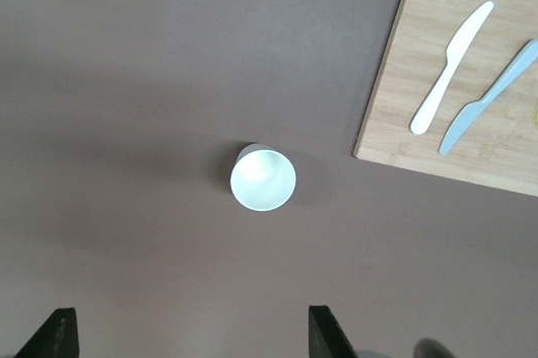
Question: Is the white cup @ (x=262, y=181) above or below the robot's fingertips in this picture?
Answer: above

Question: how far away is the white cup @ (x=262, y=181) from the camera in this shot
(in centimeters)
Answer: approximately 53.7 cm

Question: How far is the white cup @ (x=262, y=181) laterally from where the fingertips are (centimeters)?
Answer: right 7.4 cm

